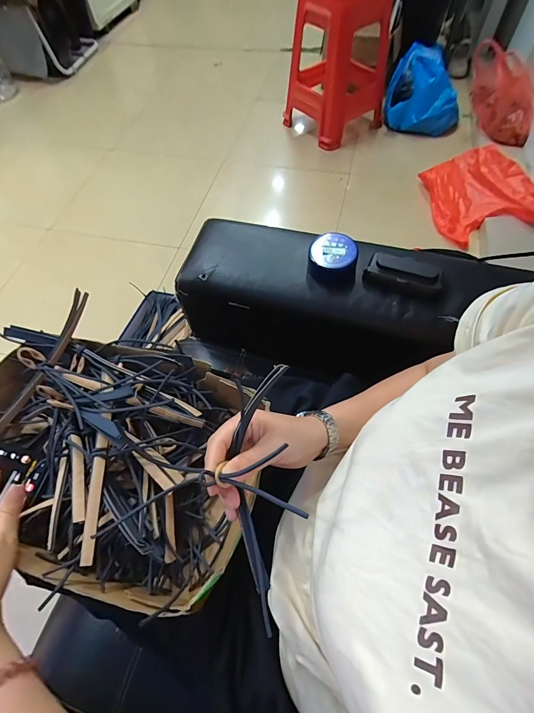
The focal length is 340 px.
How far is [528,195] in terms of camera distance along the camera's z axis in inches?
46.45

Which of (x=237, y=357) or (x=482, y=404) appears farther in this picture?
(x=237, y=357)

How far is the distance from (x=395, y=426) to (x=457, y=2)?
2096mm

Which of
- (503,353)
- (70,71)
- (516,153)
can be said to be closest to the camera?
(503,353)

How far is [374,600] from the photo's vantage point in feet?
0.660

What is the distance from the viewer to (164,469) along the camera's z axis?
34.3 centimetres

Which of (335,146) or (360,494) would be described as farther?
(335,146)

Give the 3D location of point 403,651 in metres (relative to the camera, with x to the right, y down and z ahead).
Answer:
(0.076, 0.165, 0.176)

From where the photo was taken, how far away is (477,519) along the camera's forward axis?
0.190 m

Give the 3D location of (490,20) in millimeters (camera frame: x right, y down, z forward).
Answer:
(786, -1172, 1273)

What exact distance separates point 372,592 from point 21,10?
2.897 metres

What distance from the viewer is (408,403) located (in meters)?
0.271

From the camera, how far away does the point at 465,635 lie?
0.533 ft

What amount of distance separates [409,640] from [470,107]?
6.200 ft

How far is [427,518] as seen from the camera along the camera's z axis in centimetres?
21.3

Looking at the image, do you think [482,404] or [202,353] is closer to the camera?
[482,404]

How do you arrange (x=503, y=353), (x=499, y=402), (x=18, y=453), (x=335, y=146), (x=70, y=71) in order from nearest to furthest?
(x=499, y=402), (x=503, y=353), (x=18, y=453), (x=335, y=146), (x=70, y=71)

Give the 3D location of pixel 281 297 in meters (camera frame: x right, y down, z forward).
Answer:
(0.022, -0.085, 0.516)

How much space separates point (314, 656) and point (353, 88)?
6.139ft

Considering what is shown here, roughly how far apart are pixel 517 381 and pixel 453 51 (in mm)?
2049

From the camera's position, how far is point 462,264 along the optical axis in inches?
19.75

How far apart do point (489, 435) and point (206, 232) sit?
510 mm

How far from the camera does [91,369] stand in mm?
417
